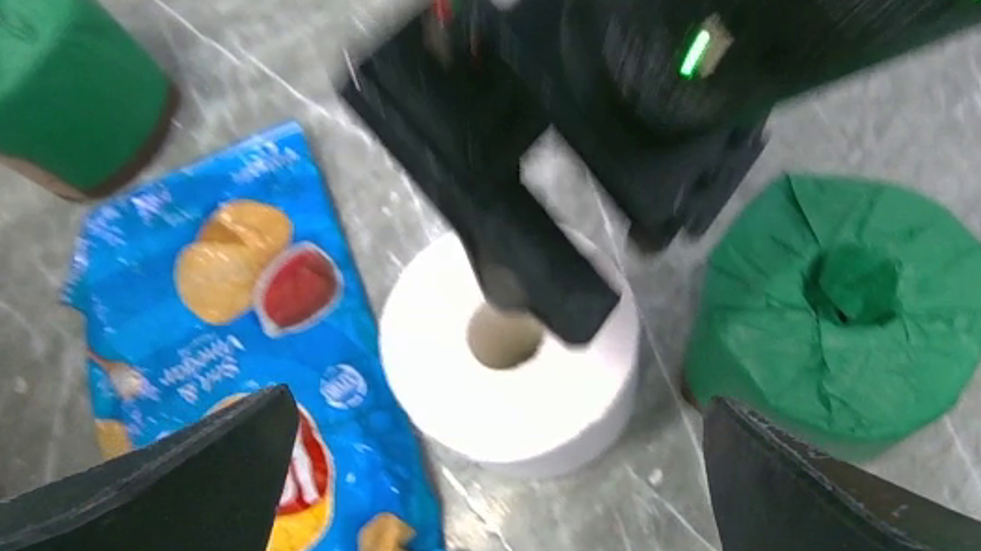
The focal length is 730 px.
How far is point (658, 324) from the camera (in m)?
0.410
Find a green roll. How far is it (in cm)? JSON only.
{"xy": [847, 313], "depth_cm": 31.3}
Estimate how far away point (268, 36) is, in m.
0.506
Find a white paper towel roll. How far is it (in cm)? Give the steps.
Pixel: (537, 419)
Opposite edges: (382, 354), (636, 358)
Span in pixels = √((636 - 382)² + (358 - 354)²) = 254 px
True span ≈ 11.0 cm
Distance = focal length · true span / span in pixels = 730 · 11.0 / 254 = 31.6 cm
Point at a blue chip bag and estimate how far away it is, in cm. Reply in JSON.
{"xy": [215, 282], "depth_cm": 43.5}
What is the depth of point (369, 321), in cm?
42.5
